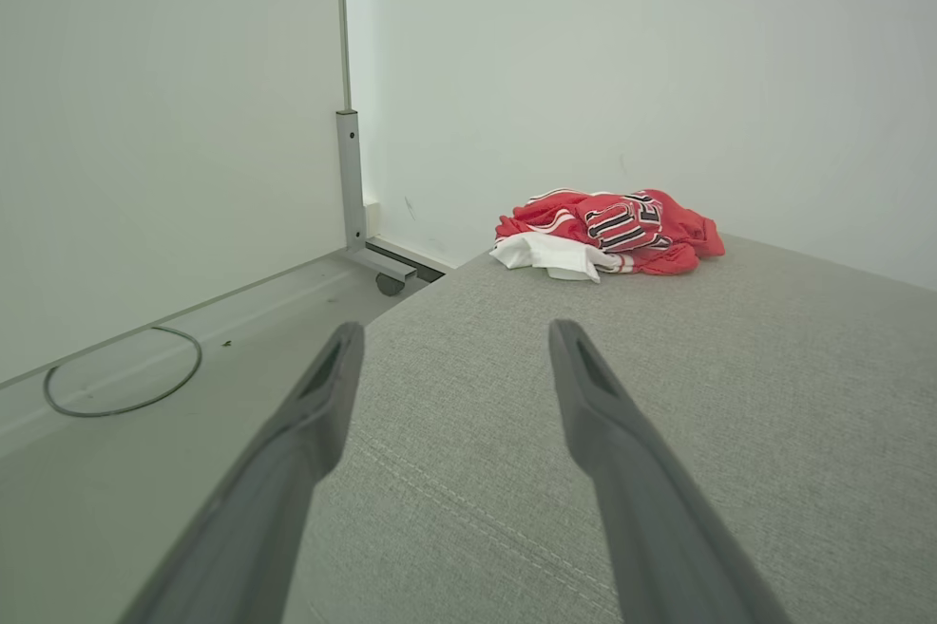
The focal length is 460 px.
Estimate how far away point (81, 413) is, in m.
0.711
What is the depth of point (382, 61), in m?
0.952
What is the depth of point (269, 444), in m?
0.074
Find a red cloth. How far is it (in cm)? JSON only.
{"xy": [638, 227], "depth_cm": 39.1}
